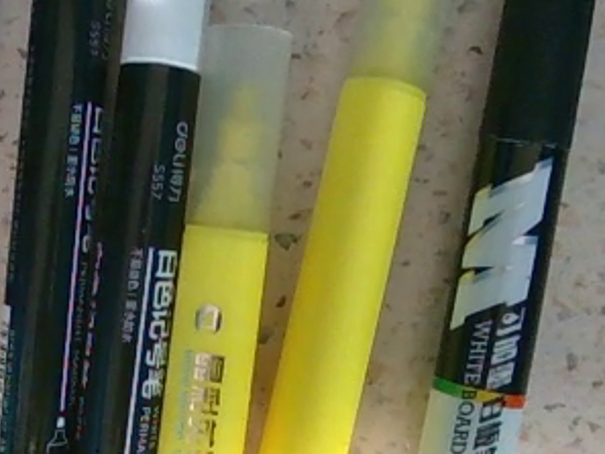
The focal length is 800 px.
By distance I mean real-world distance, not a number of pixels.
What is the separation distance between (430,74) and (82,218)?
6.6 cm

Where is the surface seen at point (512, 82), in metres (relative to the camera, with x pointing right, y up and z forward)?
(0.035, 0.024, 0.141)

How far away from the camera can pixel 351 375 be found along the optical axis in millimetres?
142

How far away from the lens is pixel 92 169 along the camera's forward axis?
5.45 inches

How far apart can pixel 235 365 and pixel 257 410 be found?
1.6 centimetres

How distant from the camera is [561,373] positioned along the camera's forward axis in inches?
6.03

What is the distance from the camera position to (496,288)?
0.138 meters

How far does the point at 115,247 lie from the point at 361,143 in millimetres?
46

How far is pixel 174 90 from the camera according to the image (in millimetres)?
138

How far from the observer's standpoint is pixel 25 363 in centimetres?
13.5

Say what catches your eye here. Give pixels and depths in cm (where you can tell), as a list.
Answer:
- clear cap [243,115]
- yellow highlighter [212,349]: 13.8 cm

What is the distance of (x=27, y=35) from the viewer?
150 millimetres

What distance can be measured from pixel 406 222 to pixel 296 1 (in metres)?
0.046

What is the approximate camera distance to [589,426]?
6.03 inches

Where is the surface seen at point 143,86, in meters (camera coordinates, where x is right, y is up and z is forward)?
(-0.028, 0.024, 0.137)
